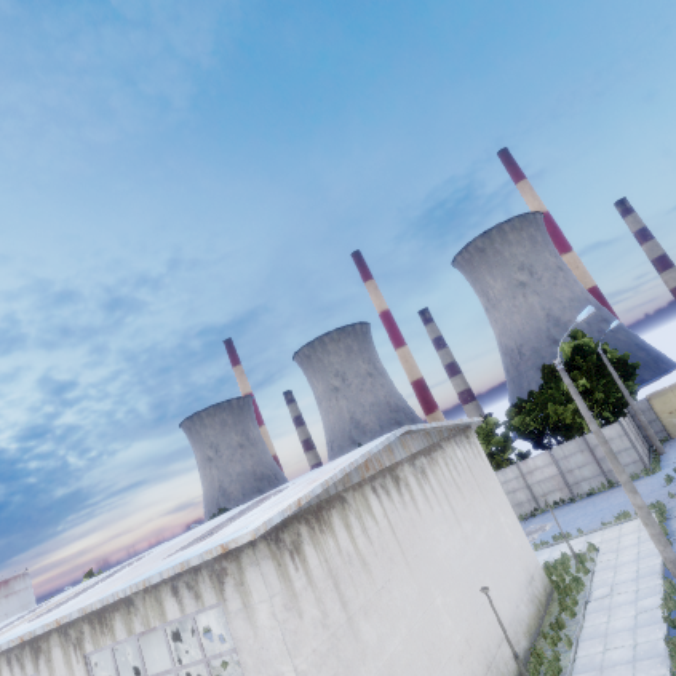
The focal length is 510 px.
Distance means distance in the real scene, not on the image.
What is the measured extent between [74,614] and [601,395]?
38.1 m

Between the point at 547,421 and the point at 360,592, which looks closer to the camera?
the point at 360,592

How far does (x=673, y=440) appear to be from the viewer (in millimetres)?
41837

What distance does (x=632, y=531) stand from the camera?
26458mm

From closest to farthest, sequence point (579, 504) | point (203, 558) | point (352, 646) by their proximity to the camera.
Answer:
point (203, 558)
point (352, 646)
point (579, 504)

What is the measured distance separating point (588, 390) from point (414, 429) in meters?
26.3

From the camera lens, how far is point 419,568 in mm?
16366

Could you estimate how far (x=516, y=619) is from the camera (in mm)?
19766

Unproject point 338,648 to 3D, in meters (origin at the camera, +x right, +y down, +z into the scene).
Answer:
(0.04, 7.02, 12.32)

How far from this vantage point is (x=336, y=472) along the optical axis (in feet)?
47.0

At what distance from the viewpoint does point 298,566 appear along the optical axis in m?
12.5

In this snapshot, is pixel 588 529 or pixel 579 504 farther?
pixel 579 504

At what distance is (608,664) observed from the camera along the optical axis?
16488mm

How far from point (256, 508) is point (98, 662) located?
31.8 metres

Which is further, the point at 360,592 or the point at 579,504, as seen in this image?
the point at 579,504

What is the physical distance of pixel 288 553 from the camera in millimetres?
12449

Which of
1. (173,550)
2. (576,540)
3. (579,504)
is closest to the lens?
(173,550)

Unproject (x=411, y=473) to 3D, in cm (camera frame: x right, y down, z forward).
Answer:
(269, 481, 1876)

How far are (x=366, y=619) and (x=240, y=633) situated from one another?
334 centimetres

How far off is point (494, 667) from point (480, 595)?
2.08 metres

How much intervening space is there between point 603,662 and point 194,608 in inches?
510

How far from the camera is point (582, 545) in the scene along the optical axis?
27896mm

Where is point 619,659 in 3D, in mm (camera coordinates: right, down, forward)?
(8745, 9866, 16440)
